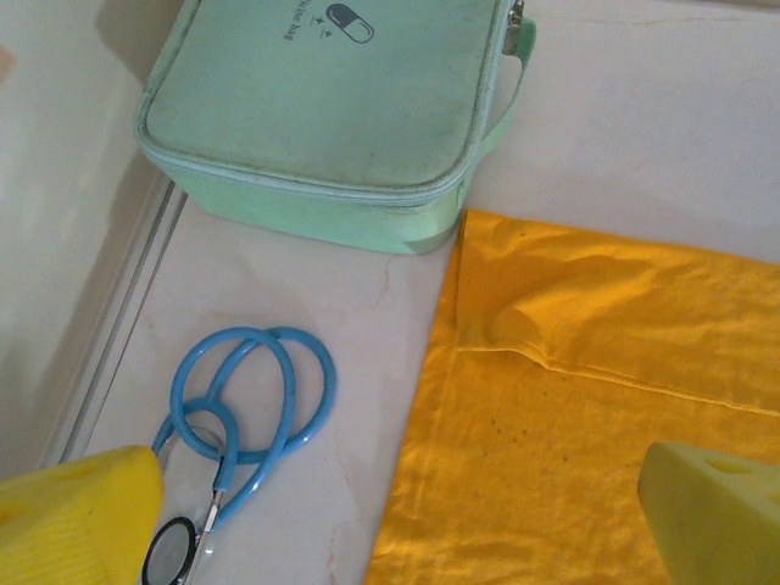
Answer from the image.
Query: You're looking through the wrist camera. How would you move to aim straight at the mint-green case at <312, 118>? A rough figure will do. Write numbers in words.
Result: left: five centimetres; up: four centimetres
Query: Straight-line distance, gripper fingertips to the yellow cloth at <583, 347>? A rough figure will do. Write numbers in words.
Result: twenty-seven centimetres
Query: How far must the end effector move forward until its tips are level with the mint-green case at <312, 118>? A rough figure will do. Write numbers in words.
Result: twenty-five centimetres
